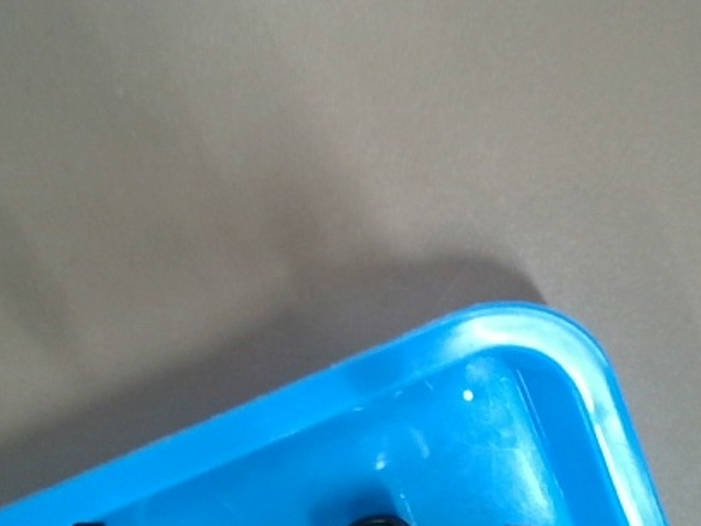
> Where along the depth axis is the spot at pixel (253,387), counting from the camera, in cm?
22.2 centimeters
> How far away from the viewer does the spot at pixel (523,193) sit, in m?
0.215 meters
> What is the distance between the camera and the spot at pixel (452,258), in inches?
8.6 inches
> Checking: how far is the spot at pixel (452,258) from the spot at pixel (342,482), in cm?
8.6 centimeters
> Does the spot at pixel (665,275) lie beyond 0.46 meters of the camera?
No
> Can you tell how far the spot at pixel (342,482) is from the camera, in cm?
22.7 centimeters
